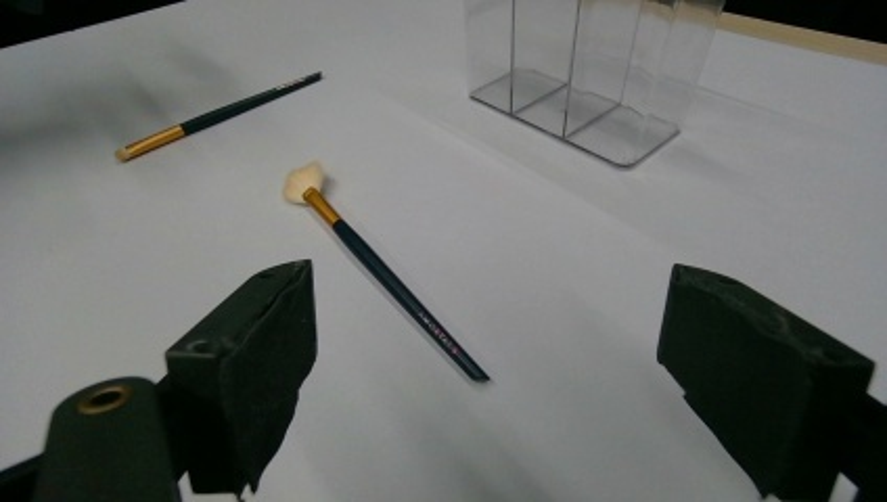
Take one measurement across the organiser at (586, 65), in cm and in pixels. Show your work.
Actual span ≈ 13.3 cm
Edge pixels: (469, 82), (695, 82)
Span in pixels = 695 - 469 = 226 px
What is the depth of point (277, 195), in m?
0.26
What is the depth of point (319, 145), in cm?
28.8
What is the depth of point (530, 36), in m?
0.24
